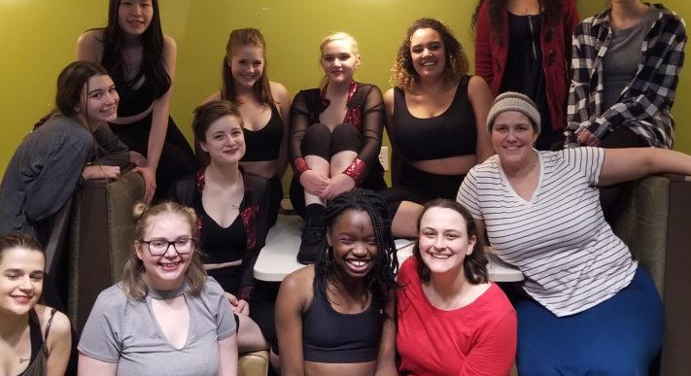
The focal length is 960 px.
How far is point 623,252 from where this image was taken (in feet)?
10.6

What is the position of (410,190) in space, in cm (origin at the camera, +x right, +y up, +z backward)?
(26, -1, -378)

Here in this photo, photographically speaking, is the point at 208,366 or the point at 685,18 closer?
the point at 208,366

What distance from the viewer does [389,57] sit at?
4.41m

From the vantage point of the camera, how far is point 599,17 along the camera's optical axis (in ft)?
12.4

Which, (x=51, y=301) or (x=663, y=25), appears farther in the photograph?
(x=663, y=25)

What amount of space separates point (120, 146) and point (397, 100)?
3.63 feet

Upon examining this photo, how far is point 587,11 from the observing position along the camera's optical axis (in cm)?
437

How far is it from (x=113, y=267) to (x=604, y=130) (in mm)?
1891

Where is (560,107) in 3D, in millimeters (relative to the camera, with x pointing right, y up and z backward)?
(912, 343, -4092)

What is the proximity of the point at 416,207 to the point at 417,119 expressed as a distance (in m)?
0.41

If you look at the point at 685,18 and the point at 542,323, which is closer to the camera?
the point at 542,323

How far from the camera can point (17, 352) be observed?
2.66 m

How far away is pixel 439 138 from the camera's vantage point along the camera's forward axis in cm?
374

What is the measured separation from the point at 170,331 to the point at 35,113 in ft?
6.82

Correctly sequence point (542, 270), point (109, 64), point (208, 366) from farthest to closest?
point (109, 64), point (542, 270), point (208, 366)

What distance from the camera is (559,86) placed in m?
4.08

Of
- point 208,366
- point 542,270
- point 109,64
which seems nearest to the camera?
point 208,366

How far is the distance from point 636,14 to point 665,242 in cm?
101

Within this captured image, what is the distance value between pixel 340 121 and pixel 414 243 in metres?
0.82

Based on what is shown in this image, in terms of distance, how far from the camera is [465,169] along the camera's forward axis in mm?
3766

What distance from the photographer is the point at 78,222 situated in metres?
3.15

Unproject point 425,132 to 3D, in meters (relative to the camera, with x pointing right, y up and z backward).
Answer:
(0.31, 0.22, -3.74)
